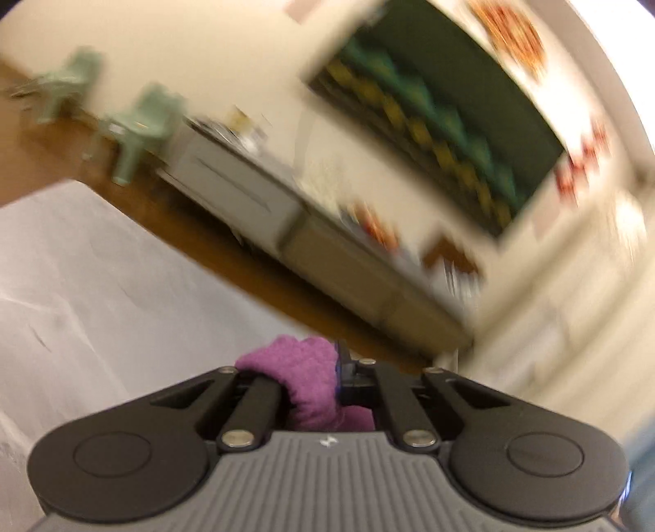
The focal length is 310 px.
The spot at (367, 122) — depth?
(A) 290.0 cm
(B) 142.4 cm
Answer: (B) 142.4 cm
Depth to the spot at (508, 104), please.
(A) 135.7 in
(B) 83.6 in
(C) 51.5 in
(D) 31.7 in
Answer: (C) 51.5 in
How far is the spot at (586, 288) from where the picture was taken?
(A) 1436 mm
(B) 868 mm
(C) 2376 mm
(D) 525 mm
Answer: (A) 1436 mm
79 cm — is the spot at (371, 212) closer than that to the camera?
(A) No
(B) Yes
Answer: (A) No
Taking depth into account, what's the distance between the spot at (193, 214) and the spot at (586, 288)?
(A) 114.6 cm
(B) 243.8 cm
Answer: (B) 243.8 cm
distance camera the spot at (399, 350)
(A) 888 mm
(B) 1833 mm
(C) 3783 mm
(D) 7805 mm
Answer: (B) 1833 mm
